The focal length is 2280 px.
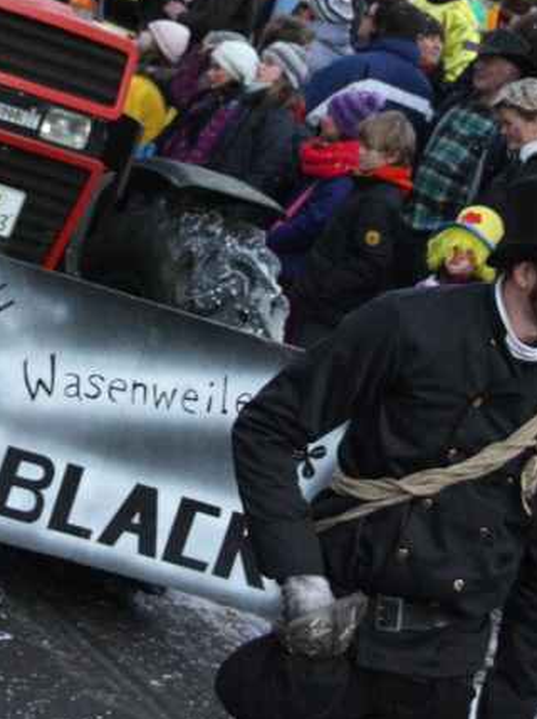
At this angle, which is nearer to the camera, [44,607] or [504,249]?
[504,249]

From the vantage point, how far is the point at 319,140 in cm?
990

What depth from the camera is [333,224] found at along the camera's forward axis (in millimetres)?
9427

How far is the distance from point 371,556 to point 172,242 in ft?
11.3

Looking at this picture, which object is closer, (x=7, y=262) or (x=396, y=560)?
(x=396, y=560)

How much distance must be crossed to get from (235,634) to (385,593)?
11.4 feet

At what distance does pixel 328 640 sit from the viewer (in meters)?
4.18

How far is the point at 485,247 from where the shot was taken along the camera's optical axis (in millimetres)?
8492

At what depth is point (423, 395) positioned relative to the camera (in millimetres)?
4384

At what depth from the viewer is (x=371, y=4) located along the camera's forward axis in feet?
44.3

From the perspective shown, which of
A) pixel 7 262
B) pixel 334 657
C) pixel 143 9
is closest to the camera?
pixel 334 657

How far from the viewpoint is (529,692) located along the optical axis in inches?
181

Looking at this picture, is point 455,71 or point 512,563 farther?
point 455,71

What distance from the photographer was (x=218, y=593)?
279 inches

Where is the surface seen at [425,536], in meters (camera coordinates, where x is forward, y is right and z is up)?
(4.36, 0.30, -0.33)

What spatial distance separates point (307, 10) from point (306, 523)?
887cm

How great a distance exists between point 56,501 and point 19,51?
1.39 meters

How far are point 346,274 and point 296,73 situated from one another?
1053 millimetres

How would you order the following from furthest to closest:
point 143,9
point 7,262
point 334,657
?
point 143,9
point 7,262
point 334,657

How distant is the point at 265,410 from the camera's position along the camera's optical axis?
4404 mm

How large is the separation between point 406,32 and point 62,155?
475 cm

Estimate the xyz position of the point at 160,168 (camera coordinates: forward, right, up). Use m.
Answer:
(7.86, -0.37, 0.66)

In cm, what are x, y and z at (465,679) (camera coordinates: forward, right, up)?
(448, 38, -62)
